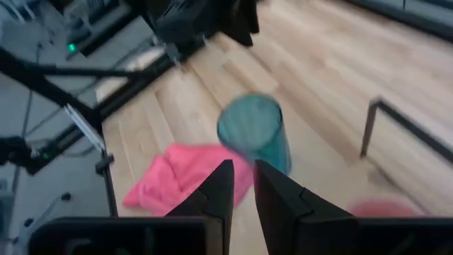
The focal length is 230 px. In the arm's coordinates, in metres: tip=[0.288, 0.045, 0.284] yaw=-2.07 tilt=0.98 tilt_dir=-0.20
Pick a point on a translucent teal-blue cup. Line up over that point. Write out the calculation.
Translucent teal-blue cup: pixel (250, 127)
Going straight down, the gripper lands at: (314, 239)
Gap right in the image ≈ -0.044 m
Gap up in the image ≈ 0.126 m
Image right, in the arm's axes = (cos(yaw), sin(yaw)) = (cos(-2.07), sin(-2.07)) = (-0.479, -0.878)
Image up, in the arm's axes = (-sin(yaw), cos(yaw)) = (0.878, -0.479)
Move = gap right * image right + gap up * image up = -0.044 * (-0.479, -0.878) + 0.126 * (0.878, -0.479) = (0.132, -0.022) m
Goal = tip + move = (0.288, 0.045) + (0.132, -0.022) = (0.420, 0.023) m
Distance to move = sqrt(0.132^2 + (-0.022)^2) = 0.134 m
Lined up before the move (within 0.02 m)? 0.134 >= 0.02, so no
